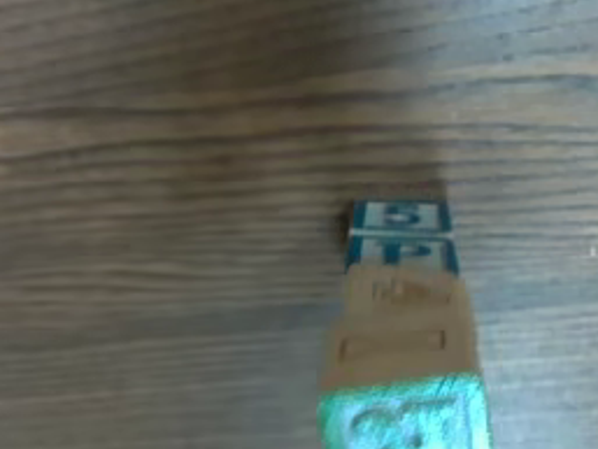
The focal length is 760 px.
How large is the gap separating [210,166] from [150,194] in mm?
22

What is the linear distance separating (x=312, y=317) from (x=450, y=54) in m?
0.098

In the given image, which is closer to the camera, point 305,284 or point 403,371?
point 403,371

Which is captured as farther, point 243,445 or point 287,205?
point 243,445

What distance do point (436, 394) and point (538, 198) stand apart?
127mm

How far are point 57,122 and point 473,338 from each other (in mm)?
159

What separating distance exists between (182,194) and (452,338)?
0.132 m

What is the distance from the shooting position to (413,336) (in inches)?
5.70

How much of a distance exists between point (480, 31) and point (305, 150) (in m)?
0.064

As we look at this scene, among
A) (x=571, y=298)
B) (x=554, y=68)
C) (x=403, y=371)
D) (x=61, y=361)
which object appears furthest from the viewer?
(x=61, y=361)

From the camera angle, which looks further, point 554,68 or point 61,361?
point 61,361

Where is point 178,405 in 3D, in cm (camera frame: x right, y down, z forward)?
(-4.3, 6.6, 27.8)

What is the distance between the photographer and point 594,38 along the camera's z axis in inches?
8.65

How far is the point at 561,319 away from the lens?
0.249m

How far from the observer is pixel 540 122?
9.03 inches

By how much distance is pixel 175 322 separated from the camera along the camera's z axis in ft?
0.877

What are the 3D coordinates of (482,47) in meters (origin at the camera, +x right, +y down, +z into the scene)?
(0.055, -0.053, 0.226)

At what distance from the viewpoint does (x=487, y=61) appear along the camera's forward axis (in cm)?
22.6

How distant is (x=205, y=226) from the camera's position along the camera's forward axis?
255 millimetres

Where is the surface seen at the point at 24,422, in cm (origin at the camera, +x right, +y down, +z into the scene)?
(-9.8, 7.2, 28.9)

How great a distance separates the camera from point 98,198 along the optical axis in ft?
0.842

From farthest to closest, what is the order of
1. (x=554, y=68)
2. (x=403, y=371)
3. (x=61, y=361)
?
(x=61, y=361) > (x=554, y=68) > (x=403, y=371)

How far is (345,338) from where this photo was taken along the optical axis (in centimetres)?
15.1
